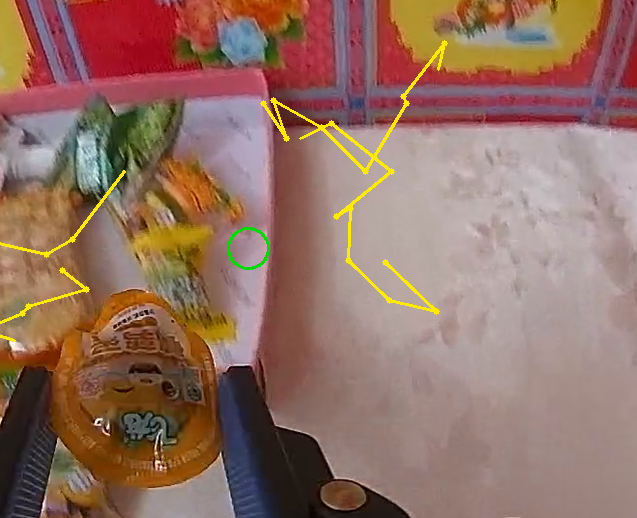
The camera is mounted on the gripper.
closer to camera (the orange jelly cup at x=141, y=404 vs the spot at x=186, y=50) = orange jelly cup at x=141, y=404
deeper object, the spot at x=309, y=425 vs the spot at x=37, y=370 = spot at x=309, y=425
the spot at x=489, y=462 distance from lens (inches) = 7.3
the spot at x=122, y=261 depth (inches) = 9.5
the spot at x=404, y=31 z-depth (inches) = 10.9
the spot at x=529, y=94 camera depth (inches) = 12.0
